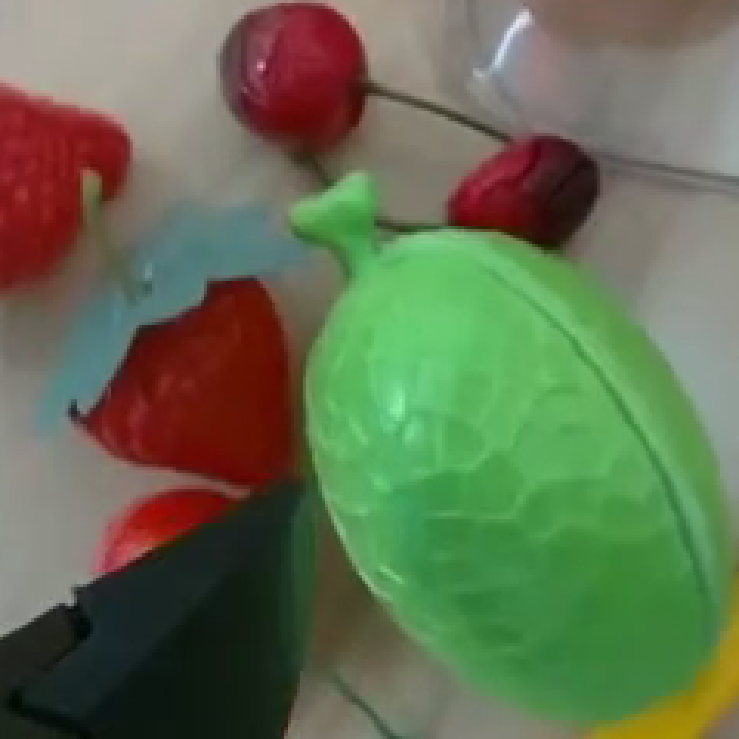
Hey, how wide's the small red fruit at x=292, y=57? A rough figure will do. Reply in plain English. Something like 2 cm.
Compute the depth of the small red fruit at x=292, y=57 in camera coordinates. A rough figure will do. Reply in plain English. Looks like 15 cm.
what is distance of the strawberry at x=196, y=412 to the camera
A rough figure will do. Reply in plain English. Its depth is about 13 cm.
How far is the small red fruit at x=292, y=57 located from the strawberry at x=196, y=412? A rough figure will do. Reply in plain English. About 5 cm apart.
